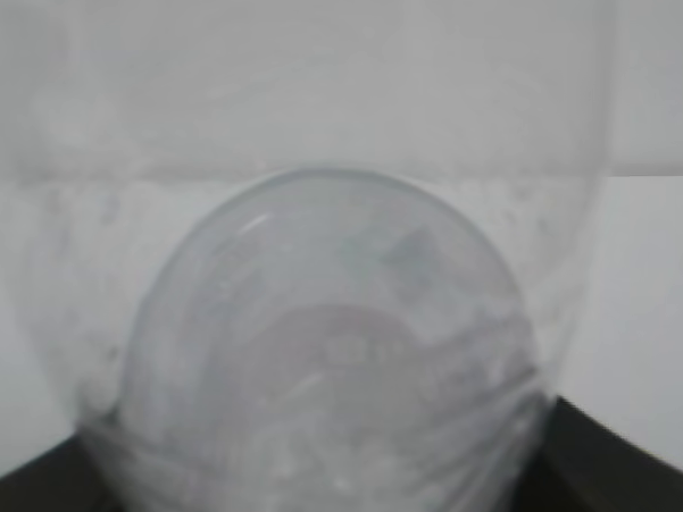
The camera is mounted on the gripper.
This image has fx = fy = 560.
(1) Q: distance between point (639, 69) and point (672, 403)?
A: 0.236 m B: 0.501 m
Solution: A
(2) Out of point (577, 82) and point (672, 403), which is closer in?
A: point (672, 403) B: point (577, 82)
Solution: A
(3) Taking depth into account, what's the distance between point (581, 66) and point (518, 38)?
A: 0.026 m B: 0.048 m
Solution: B
(4) Identify the one closer to the camera: point (611, 421) or point (518, 38).
A: point (611, 421) B: point (518, 38)
Solution: A
(5) How far is point (639, 69) from where the picture was taken?
A: 1.564 m B: 0.371 m C: 3.212 m D: 0.761 m
Solution: B
(6) Along the viewing direction, how far away is point (581, 66)?
A: 1.106 m B: 0.635 m C: 0.209 m D: 0.364 m
Solution: D
(7) What distance is point (592, 233) from the camera at?
A: 0.337 m B: 0.532 m C: 0.136 m D: 0.214 m
Solution: A
